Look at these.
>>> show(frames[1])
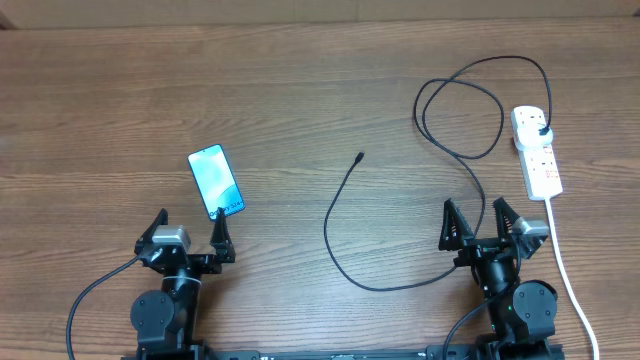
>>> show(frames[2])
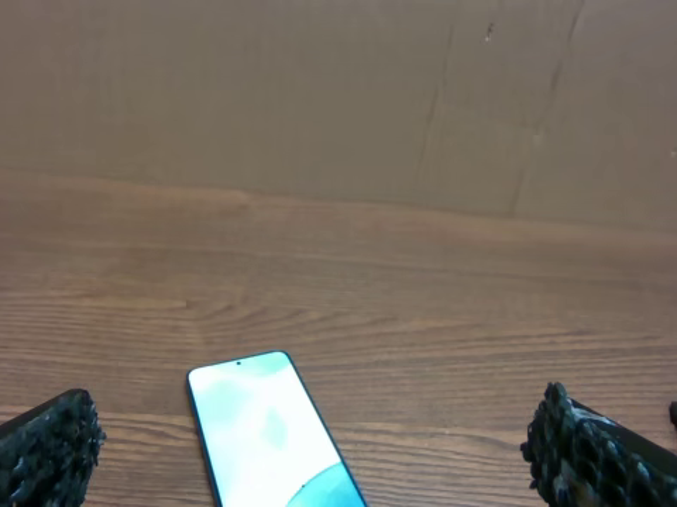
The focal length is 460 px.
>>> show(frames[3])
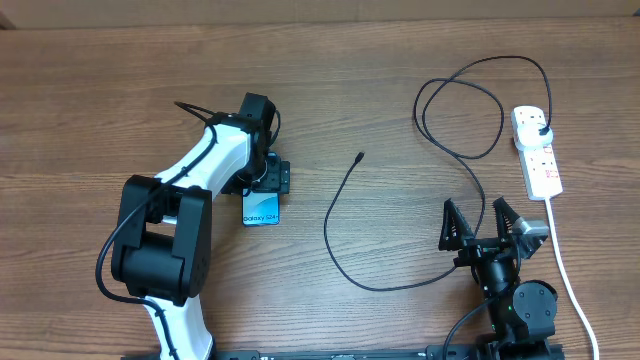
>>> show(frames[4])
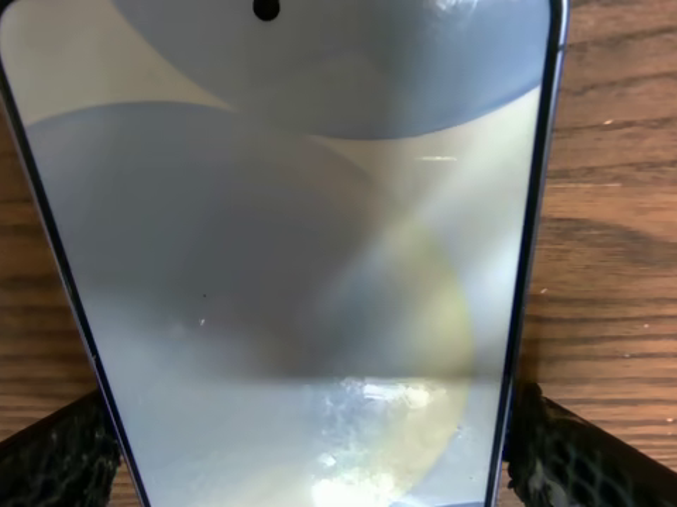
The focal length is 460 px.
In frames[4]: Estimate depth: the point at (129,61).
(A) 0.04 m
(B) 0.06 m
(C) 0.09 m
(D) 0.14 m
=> B
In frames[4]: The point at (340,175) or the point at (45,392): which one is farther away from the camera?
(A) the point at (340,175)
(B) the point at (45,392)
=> B
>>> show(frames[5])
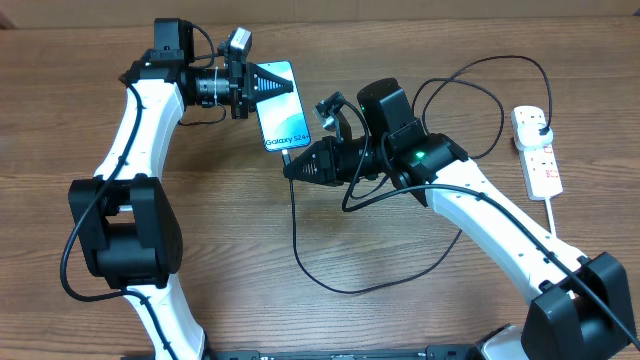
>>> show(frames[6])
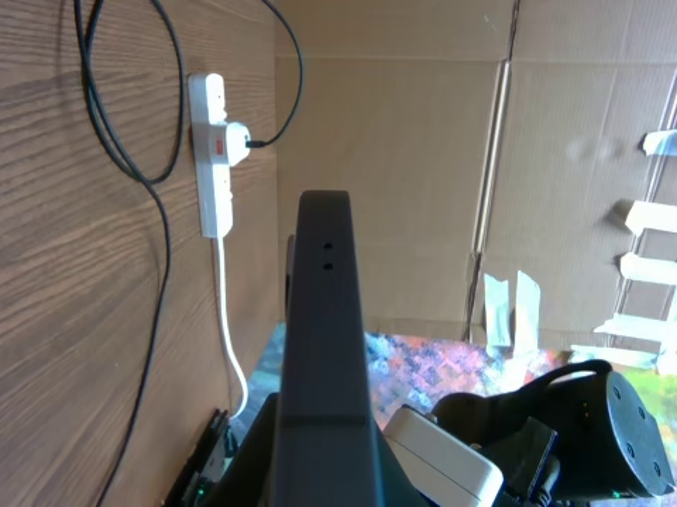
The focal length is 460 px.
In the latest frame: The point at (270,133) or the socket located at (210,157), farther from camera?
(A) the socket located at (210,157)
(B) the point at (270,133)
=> B
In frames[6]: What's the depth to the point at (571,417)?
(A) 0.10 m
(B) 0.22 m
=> B
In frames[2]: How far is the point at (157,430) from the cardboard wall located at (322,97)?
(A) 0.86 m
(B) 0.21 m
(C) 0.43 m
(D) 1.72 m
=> C
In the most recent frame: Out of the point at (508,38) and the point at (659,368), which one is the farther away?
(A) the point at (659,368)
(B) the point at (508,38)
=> A
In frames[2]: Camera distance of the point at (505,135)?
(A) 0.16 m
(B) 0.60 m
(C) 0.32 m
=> B
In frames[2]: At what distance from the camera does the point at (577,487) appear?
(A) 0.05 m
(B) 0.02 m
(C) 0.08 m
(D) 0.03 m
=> C
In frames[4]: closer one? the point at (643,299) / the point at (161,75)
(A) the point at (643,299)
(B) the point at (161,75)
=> B
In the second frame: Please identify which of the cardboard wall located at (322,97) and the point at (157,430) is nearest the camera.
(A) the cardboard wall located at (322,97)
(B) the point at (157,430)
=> B
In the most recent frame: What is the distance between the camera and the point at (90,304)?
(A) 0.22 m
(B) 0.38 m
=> B
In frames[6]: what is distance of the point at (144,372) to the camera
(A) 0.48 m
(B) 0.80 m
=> A
